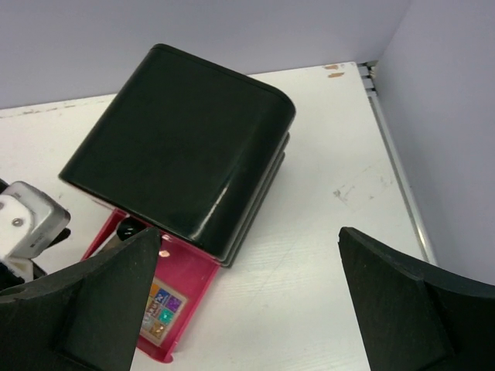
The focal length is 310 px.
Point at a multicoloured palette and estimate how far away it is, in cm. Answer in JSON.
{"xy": [165, 304], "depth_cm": 41.5}
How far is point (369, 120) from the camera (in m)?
0.53
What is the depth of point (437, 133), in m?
0.46
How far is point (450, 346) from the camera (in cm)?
6.6
